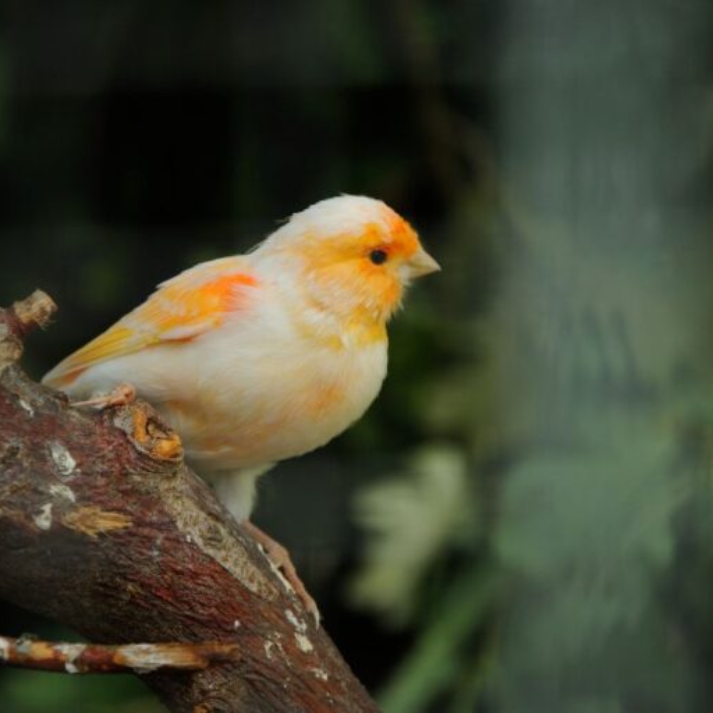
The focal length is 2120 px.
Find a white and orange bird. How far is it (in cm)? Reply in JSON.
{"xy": [265, 346], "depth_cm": 43.1}
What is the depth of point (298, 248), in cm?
45.2
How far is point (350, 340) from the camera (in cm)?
44.1
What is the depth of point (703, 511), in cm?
57.0
